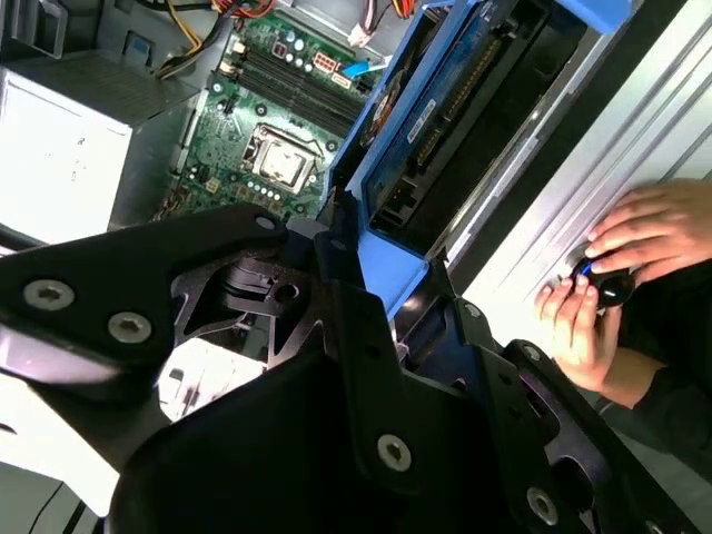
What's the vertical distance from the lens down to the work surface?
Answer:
444 mm
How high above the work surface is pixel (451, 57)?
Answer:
301 mm
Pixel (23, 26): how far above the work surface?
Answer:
147 mm
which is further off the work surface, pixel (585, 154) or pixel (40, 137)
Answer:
pixel (40, 137)
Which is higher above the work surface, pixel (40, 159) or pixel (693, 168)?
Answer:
pixel (40, 159)
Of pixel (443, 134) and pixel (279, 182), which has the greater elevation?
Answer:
pixel (443, 134)
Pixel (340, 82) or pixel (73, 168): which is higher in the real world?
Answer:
pixel (73, 168)
